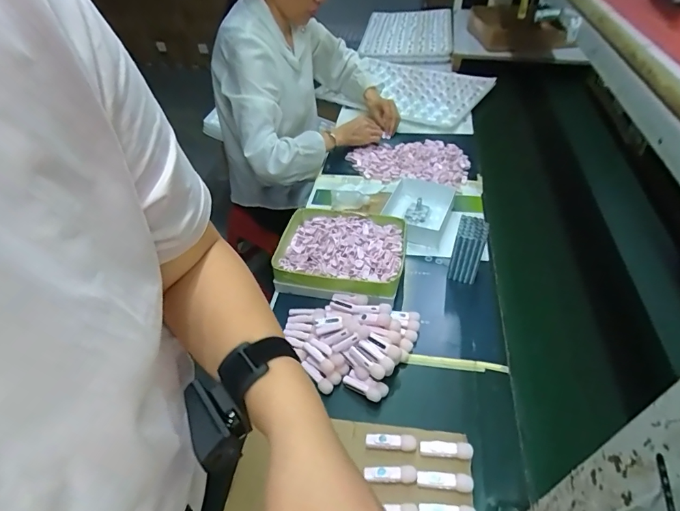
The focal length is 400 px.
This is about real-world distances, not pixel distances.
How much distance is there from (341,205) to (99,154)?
0.728 m

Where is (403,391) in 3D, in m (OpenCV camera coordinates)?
(0.100, 0.215, 0.640)

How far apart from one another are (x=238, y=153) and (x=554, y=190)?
0.790m

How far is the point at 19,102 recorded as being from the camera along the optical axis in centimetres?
18.2

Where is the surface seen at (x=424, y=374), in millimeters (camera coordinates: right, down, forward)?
(133, 187, 638)

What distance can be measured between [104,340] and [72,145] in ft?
0.340

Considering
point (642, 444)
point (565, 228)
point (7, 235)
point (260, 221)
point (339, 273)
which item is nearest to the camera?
point (7, 235)

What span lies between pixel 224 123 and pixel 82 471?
1008 mm

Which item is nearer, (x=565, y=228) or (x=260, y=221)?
(x=565, y=228)

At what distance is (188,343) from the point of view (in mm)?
355

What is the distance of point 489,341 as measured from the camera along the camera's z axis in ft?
2.318

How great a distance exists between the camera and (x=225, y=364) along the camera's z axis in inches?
12.49

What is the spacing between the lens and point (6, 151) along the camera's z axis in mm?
179

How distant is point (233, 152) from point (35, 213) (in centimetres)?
98.0

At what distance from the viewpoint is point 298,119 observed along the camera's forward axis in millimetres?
1108

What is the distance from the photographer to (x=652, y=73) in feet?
1.089

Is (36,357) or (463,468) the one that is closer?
(36,357)

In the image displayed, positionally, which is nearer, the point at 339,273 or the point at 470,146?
the point at 339,273

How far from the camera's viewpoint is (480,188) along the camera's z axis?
94.0cm

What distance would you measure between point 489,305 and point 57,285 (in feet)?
2.162

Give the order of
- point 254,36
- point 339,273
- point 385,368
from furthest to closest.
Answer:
1. point 254,36
2. point 339,273
3. point 385,368

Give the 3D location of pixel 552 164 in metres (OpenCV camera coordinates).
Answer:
(0.456, -0.195, 0.867)

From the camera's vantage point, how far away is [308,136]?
1.015m
